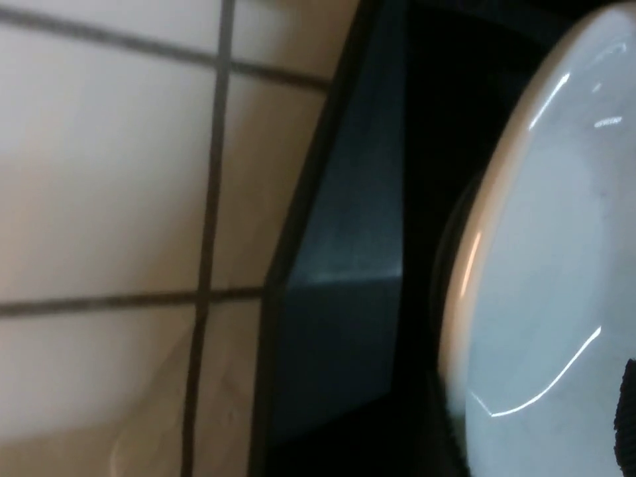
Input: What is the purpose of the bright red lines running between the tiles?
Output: The lines between the tiles are dark, not bright red.
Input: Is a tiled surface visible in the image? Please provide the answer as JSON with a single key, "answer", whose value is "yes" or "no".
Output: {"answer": "yes"}
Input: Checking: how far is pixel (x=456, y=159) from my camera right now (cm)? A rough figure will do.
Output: 13
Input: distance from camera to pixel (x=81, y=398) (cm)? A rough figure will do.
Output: 11
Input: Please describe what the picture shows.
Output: The picture shows a glossy, pale, rounded object resembling a dish beside a dark, angular, box-like structure, with light-coloured tiles separated by dark lines on the left.
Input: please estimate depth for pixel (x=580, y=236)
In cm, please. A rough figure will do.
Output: 16
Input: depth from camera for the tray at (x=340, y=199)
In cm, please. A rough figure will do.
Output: 10
